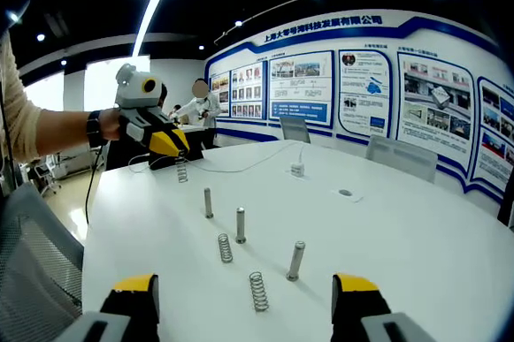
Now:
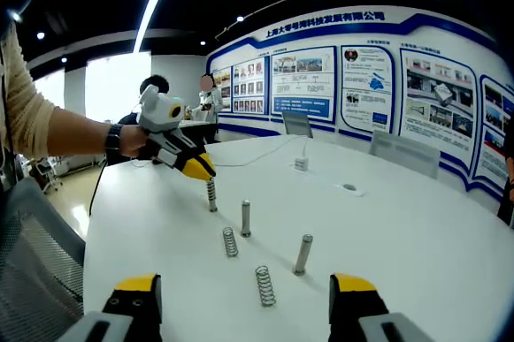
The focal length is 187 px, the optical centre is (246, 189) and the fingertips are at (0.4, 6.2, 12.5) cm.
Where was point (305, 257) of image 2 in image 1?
[298, 263]
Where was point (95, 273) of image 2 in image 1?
[94, 277]
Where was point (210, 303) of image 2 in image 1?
[206, 307]
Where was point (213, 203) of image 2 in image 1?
[209, 210]
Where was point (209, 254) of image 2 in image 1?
[204, 260]
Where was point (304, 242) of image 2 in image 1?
[297, 249]
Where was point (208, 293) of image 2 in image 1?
[203, 298]
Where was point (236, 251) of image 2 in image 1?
[230, 257]
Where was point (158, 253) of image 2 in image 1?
[155, 257]
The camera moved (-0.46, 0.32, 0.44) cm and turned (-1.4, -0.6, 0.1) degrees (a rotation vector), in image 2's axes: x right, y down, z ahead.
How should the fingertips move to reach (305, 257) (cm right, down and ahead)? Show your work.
Same point in image 1: (298, 263)
Lens distortion: small
Without the rotation = (298, 263) rotated by (1.4, 0.6, -0.1) degrees = (300, 258)
Parallax in x = 300 - 305 = -5 px, too small to triangulate
Estimated depth ≈ 19.7 cm
Right of the camera ≈ 6.9 cm
Down from the camera ≈ 7.8 cm
From the fingertips = (right, down, depth) - fingertips = (6.9, 7.8, 19.7) - (0.4, 6.2, 12.5) = (6.5, 1.6, 7.2) cm
If I closed now, would that point be between the fingertips? no
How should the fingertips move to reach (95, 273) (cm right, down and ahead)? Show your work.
Same point in image 1: (94, 277)
Lens distortion: too large to triangulate
Estimated depth ≈ 18.0 cm
Right of the camera ≈ -21.3 cm
Down from the camera ≈ 11.9 cm
From the fingertips = (right, down, depth) - fingertips = (-21.3, 11.9, 18.0) - (0.4, 6.2, 12.5) = (-21.7, 5.7, 5.5) cm
If I closed now, would that point be between the fingertips? no
